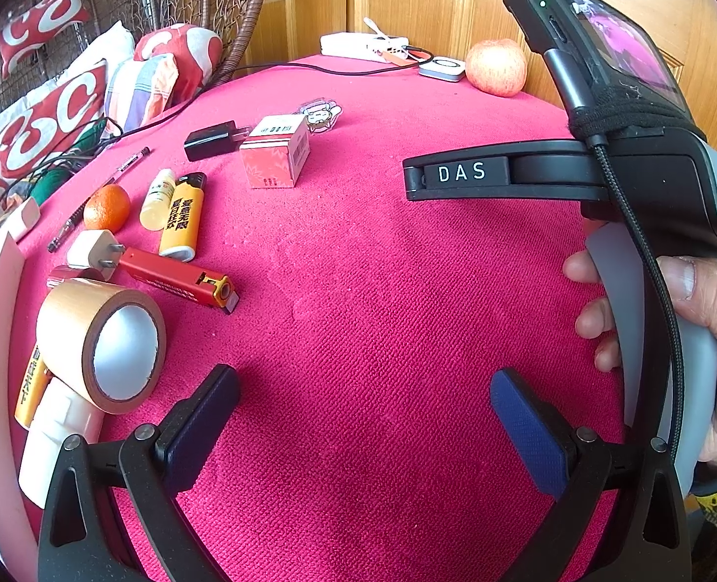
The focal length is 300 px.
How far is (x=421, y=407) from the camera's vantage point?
0.351 ft

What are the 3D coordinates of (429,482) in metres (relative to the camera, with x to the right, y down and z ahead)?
(0.025, 0.068, 0.090)

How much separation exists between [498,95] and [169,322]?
0.42 m

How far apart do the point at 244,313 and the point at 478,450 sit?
11.4cm

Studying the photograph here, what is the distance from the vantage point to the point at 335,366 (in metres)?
0.12

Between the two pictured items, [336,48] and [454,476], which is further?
[336,48]

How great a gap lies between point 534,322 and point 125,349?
0.19 metres

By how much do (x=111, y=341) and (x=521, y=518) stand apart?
0.598ft

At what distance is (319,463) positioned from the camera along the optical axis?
0.313 ft

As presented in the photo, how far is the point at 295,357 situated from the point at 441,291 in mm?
72

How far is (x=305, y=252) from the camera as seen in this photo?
0.498ft

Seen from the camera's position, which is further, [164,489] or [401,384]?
[401,384]

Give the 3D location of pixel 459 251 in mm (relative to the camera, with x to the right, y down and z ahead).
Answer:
(53, -20, 151)

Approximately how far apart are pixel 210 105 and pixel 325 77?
157 mm

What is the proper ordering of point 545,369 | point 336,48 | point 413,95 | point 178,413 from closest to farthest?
point 178,413 < point 545,369 < point 413,95 < point 336,48

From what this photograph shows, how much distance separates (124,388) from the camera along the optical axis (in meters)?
0.09

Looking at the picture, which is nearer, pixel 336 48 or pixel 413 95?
pixel 413 95

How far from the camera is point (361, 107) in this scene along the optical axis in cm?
26.3

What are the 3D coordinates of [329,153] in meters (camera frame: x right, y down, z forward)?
(-0.022, -0.102, 0.208)

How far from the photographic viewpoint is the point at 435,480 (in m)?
0.09

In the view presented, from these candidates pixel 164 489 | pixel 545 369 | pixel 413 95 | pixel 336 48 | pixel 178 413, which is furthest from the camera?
pixel 336 48

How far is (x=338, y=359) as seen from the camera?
119 mm

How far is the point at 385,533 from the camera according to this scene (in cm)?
7.9
